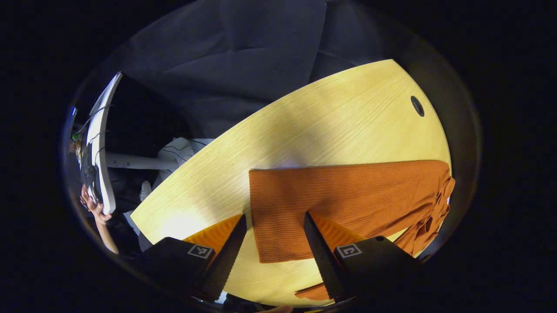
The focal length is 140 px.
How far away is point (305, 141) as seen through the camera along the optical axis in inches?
5.43

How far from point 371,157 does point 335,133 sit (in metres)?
0.058

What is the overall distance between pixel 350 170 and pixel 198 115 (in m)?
0.826

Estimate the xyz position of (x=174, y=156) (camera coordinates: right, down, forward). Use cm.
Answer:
(-60.1, -2.1, 64.8)

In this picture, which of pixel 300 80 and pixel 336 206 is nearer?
pixel 336 206

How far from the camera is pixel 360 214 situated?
132 mm

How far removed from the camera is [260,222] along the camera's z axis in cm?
12.8

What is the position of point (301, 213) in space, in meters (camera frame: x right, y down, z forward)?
(0.024, 0.062, 0.131)

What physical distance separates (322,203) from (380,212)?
0.091 m

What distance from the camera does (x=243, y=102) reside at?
0.635 metres

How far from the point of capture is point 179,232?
12.5 cm

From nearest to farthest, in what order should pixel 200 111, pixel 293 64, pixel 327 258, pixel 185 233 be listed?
pixel 327 258 → pixel 185 233 → pixel 293 64 → pixel 200 111

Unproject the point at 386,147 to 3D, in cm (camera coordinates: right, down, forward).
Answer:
(14.5, -1.9, 14.4)

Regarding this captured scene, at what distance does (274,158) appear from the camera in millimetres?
135

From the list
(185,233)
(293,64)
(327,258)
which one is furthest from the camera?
(293,64)

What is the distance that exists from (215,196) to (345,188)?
13.8 centimetres

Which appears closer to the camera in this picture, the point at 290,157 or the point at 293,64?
the point at 290,157

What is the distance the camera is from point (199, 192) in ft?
0.424

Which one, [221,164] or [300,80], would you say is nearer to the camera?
[221,164]

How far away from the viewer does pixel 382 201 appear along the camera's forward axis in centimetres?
13.5

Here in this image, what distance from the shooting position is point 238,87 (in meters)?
0.508

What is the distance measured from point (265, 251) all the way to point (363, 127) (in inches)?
7.96

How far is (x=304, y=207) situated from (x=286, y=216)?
2.0cm
